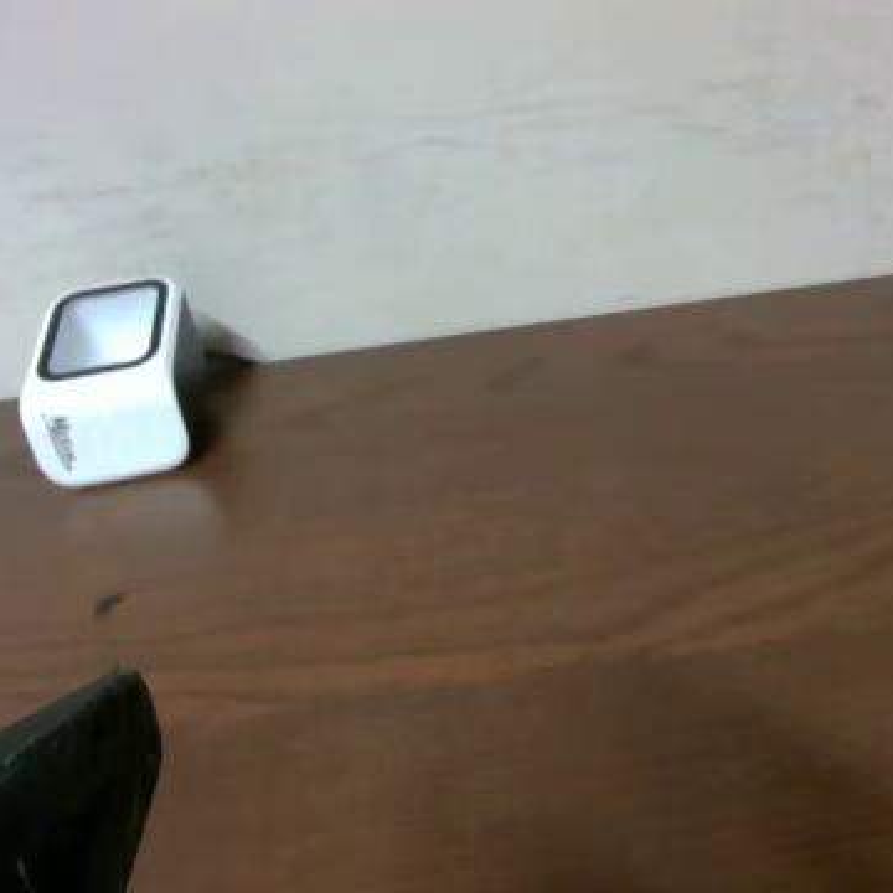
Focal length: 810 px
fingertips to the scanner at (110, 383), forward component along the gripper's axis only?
Looks like 0.358 meters.
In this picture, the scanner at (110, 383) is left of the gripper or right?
Left, no doubt.
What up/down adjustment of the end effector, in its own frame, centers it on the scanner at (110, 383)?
Move the gripper 0.088 meters down.
